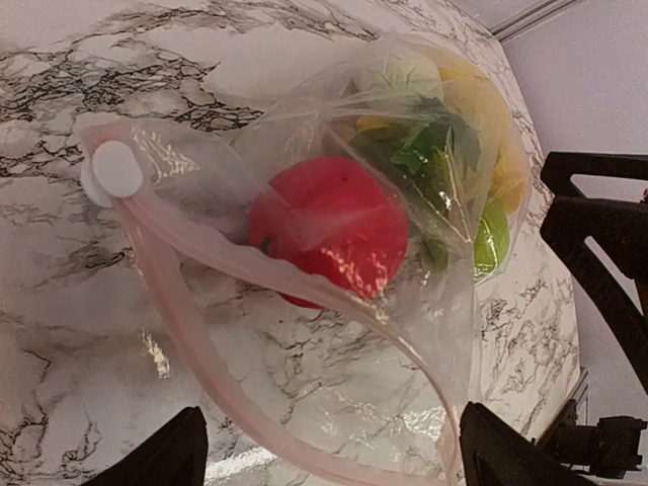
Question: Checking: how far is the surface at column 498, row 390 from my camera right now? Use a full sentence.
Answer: The depth of the surface at column 498, row 390 is 31.3 cm.

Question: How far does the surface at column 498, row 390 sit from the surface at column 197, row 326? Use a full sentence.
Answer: The 3D distance between the surface at column 197, row 326 and the surface at column 498, row 390 comes to 30.9 cm.

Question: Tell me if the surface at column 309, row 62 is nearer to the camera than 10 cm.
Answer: no

